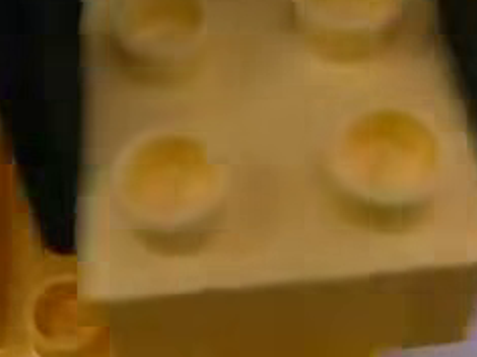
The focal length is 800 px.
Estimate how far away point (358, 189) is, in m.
0.065
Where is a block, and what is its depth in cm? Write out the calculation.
Pixel: (285, 193)
Edge pixels: (81, 180), (467, 126)
Size in the image = √((467 - 81)² + (180 - 126)²) = 390 px
Physical size ≈ 3.4 cm
Depth = focal length · physical size / size in the image = 800 · 3.4 / 390 = 7.0 cm
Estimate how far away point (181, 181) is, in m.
0.069
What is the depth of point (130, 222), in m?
0.067
